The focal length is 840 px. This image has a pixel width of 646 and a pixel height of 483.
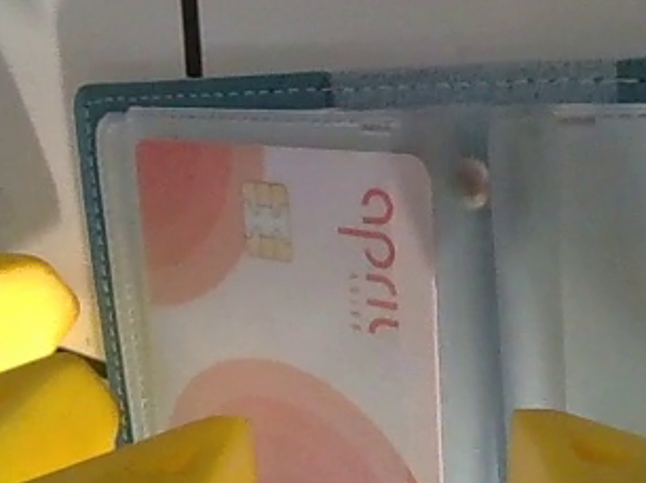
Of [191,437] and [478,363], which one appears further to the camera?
[478,363]

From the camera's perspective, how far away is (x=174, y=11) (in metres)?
0.140

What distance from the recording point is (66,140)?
16.6cm

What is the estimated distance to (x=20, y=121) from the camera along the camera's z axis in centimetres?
17.5

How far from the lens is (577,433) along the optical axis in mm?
84

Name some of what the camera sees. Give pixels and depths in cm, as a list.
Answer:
- whitish-pink credit card (288, 290): 13.1 cm

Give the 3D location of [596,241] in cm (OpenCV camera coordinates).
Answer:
(3.5, 0.0, 10.5)

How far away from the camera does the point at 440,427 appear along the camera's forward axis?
0.120 m

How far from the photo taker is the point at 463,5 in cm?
10.7

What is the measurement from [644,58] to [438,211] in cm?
3.3

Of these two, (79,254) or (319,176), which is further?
(79,254)

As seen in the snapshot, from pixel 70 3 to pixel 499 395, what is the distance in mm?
106

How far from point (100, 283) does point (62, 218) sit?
17mm

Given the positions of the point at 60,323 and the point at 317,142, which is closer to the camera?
the point at 317,142

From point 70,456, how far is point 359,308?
0.162ft

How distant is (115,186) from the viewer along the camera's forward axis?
153 millimetres

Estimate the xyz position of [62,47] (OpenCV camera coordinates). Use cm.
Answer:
(-5.0, -3.8, 16.0)

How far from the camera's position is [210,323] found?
14.4cm
